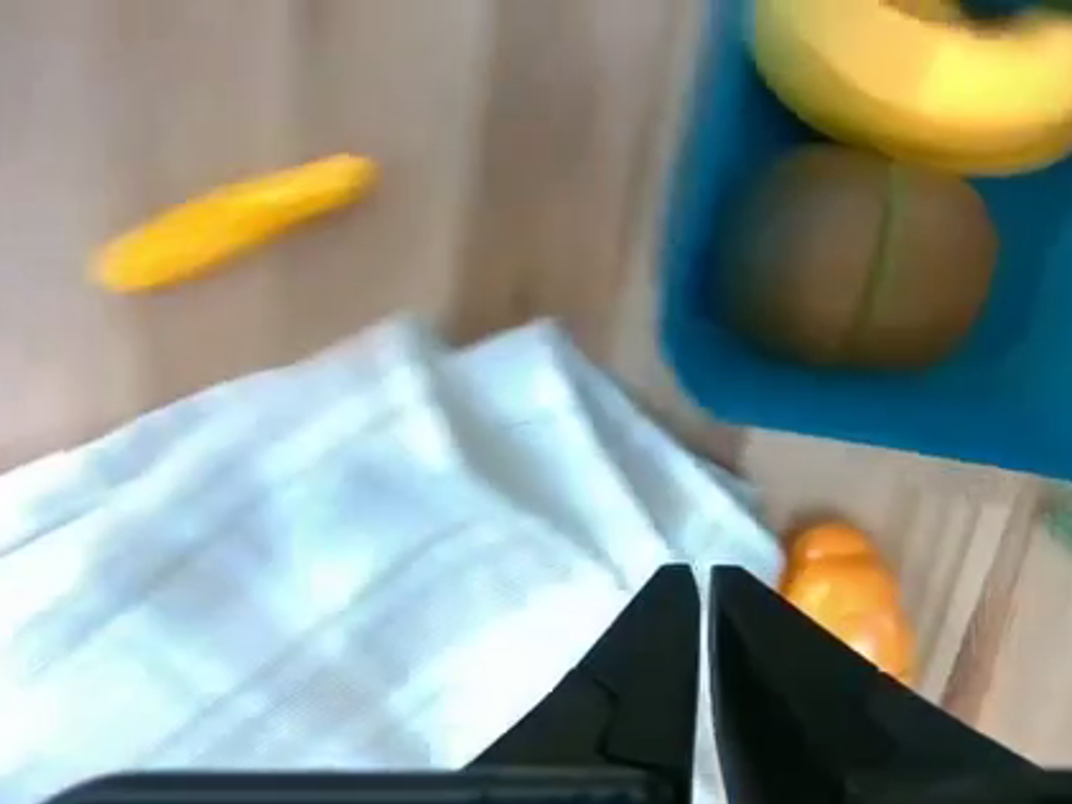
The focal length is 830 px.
Looking at a transparency of this image from the side where it reads correctly, is the brown round toy fruit at [864, 232] to the right or left?
Answer: right
If this photo were printed across a two-page spread, which page would the brown round toy fruit at [864, 232] be on, right or left?
Answer: right
